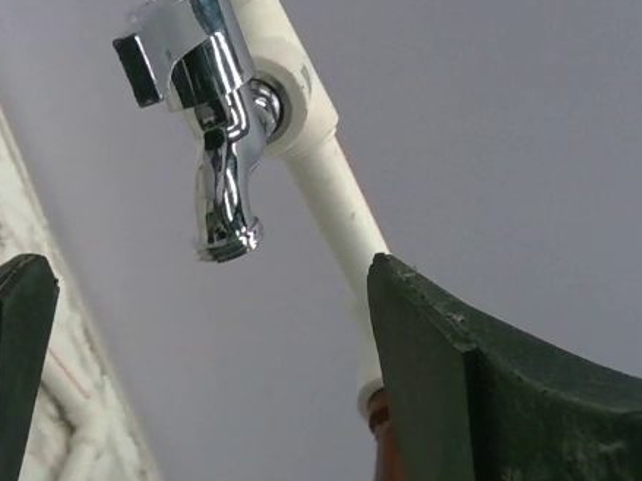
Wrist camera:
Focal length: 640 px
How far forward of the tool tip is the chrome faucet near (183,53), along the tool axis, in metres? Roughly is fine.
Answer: about 0.05 metres
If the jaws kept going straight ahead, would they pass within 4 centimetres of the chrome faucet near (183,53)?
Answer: yes
